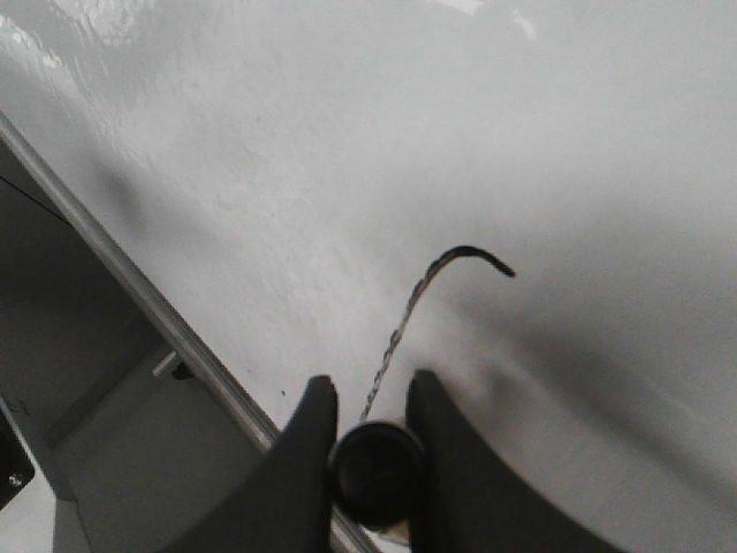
### What distance separates the spot at pixel <393, 60> from the camera? Tell me briefly.
Looks like 16.0 centimetres.

### Could you estimate how far the spot at pixel <546, 270> is from the camera? Tell me briefly.
14.5 centimetres.

### Camera-to-spot at pixel <347, 151> range? Answer in a sentence.
Its depth is about 18.2 centimetres.

### Quick sanity check: the spot at pixel <199, 334> more than 10 centimetres out from the camera?
yes

### Does the spot at pixel <677, 113> or the spot at pixel <441, 83> sit farther from the camera? Answer in a sentence.
The spot at pixel <441, 83> is the farther one.

### How far into the scene is the spot at pixel <644, 58>, counting from the camera? Answer in a sentence.
The spot at pixel <644, 58> sits about 11.6 centimetres away.

### Distance from the spot at pixel <347, 151> to the spot at pixel <546, 270>? Answer in a sentence.
I get 7.5 centimetres.

